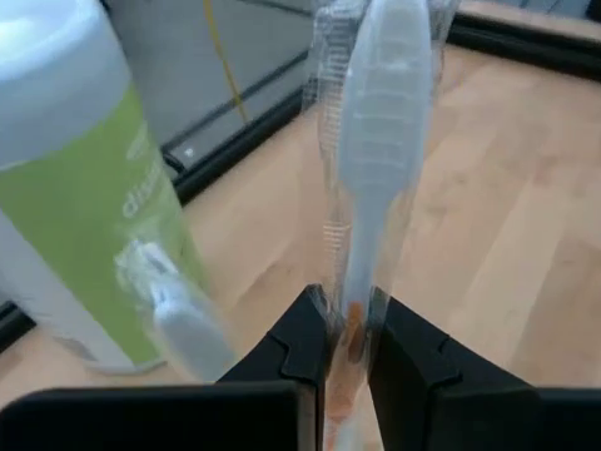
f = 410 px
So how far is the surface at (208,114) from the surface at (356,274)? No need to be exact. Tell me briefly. The distance separating the surface at (208,114) and the surface at (356,274) is roughly 83 in.
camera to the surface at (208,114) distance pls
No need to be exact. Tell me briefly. In this image, the depth of the surface at (208,114) is roughly 81 in.
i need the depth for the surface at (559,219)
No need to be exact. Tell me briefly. The camera sees the surface at (559,219) at a depth of 14 in.
